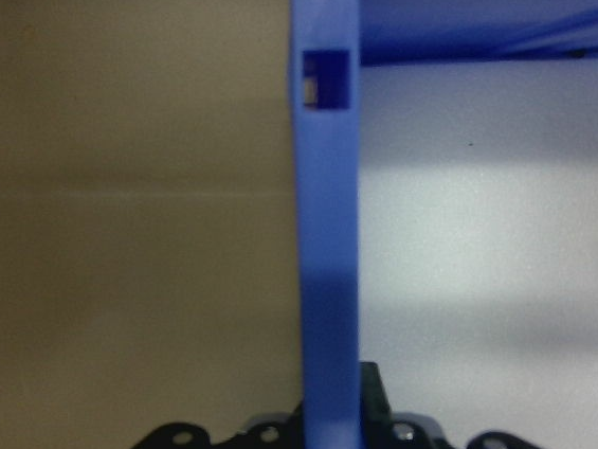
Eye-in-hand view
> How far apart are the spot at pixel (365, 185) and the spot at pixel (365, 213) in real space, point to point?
1.3 cm
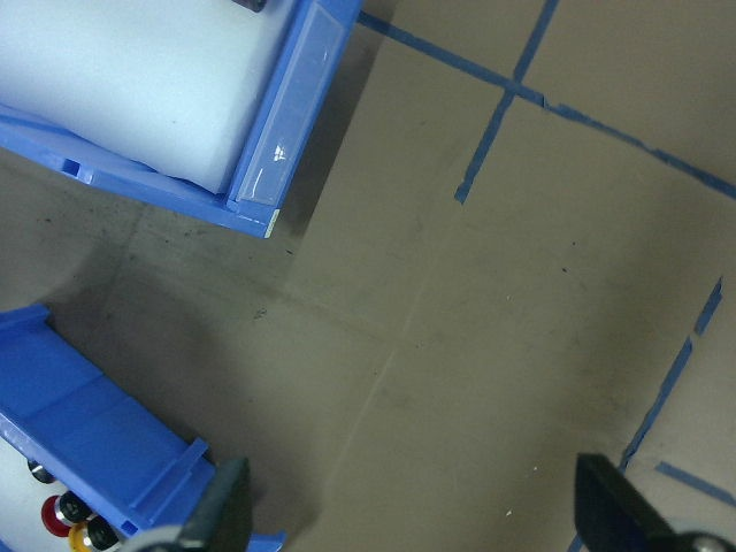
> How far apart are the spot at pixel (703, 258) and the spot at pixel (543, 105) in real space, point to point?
18.4 cm
